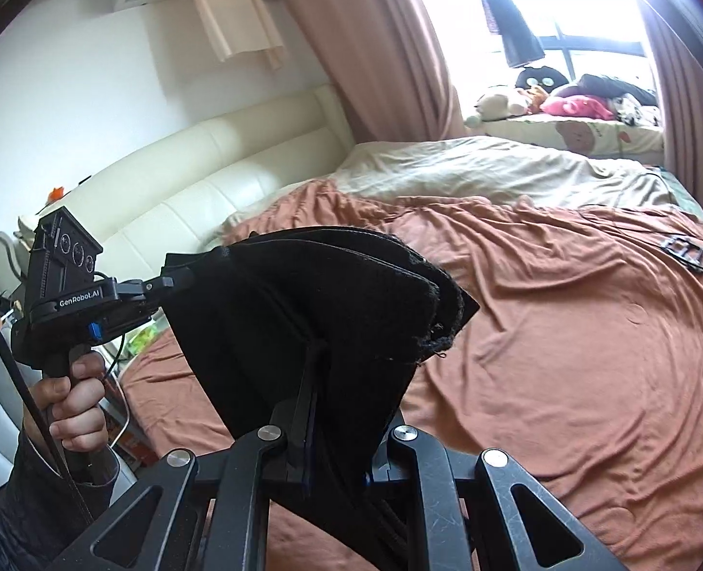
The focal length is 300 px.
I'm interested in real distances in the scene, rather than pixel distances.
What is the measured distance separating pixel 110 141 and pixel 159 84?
1.327ft

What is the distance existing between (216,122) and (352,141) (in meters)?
0.861

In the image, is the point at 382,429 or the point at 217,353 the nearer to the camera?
the point at 382,429

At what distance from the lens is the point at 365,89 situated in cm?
149.3

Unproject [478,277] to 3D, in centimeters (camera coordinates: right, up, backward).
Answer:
(26.7, 1.9, -59.0)

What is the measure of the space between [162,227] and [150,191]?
184 mm

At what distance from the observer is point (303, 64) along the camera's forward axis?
1653mm

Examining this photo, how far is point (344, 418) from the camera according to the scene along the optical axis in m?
0.087

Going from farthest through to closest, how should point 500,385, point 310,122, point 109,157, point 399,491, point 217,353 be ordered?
point 310,122 → point 109,157 → point 500,385 → point 217,353 → point 399,491

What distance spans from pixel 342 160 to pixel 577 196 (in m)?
1.386

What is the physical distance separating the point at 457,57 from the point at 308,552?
214.4cm

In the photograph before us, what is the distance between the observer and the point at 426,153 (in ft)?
4.013

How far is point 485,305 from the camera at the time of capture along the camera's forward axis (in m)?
0.530

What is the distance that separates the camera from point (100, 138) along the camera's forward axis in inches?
34.45

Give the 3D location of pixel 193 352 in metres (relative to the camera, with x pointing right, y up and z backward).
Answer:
(-0.108, -0.046, -0.182)

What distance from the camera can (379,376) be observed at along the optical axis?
0.080 meters

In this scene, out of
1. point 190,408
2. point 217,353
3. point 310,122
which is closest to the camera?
point 217,353

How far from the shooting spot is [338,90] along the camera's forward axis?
1604mm

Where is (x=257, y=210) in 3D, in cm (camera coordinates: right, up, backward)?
(-38.0, 31.0, -115.6)

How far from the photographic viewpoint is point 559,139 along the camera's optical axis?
108.5cm

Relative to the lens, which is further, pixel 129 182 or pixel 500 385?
pixel 129 182

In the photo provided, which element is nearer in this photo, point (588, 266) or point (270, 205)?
point (588, 266)

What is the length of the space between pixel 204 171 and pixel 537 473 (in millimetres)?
1484
